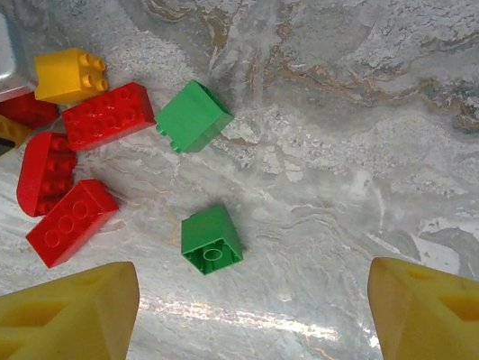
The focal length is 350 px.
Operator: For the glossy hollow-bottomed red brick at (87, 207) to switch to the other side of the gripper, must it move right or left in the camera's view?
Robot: right
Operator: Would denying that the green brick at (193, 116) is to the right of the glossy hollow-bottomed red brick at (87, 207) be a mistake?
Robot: yes
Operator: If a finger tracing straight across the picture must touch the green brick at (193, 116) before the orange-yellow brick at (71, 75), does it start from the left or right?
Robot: right
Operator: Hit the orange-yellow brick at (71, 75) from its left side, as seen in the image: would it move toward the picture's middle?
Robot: yes
